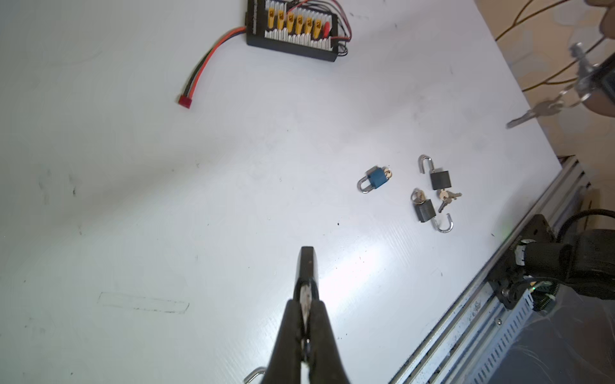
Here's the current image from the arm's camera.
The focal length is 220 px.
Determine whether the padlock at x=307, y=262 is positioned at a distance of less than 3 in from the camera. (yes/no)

no

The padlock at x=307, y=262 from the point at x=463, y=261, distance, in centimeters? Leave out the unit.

39.7

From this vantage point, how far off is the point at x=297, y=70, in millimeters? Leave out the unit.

333

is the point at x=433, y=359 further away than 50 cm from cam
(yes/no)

no

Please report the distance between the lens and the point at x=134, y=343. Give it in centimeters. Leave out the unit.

23.6

